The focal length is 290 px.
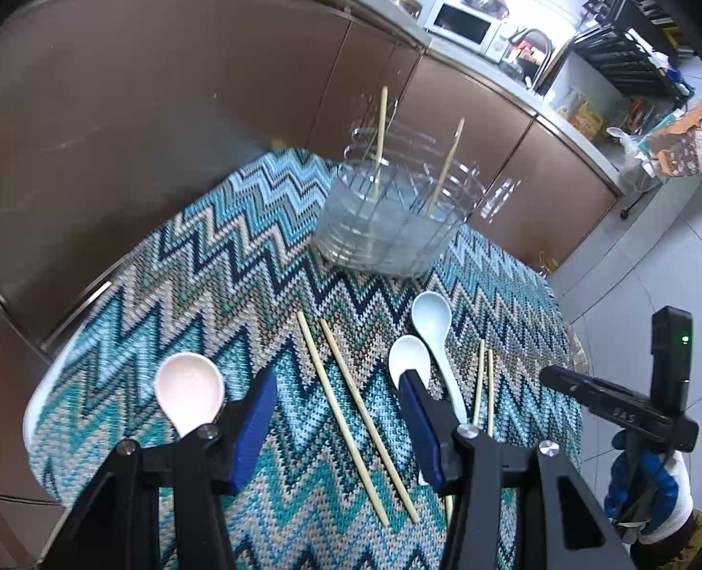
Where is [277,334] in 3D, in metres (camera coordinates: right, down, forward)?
(-0.062, 0.042, 0.237)

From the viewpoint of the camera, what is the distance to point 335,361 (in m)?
0.241

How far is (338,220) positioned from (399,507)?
257mm

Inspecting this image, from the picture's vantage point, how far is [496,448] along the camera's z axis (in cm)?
6.5

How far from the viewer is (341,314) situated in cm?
27.6

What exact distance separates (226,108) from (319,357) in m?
0.303

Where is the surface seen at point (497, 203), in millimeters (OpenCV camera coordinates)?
(569, -321, 998)

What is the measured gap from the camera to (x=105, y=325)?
175 millimetres

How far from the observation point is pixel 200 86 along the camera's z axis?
218 millimetres

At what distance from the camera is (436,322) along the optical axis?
295 millimetres

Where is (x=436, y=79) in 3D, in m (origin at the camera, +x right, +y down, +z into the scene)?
(0.309, -0.735, 0.809)

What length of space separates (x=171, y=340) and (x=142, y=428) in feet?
0.248

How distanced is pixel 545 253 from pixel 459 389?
103.1 cm

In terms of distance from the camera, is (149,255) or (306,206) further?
(306,206)

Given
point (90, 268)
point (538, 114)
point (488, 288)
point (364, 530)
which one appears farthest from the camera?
point (538, 114)

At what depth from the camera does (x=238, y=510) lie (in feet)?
0.454

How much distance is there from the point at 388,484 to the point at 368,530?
1.63 inches

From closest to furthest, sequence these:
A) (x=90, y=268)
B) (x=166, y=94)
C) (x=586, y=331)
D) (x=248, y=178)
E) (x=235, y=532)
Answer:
(x=235, y=532) < (x=166, y=94) < (x=90, y=268) < (x=248, y=178) < (x=586, y=331)

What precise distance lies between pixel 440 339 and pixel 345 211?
15.9cm

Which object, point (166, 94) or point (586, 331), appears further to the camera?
point (586, 331)

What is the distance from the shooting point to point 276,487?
0.158 metres

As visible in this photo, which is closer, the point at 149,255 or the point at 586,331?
the point at 149,255

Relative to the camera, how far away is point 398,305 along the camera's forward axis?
0.310 metres
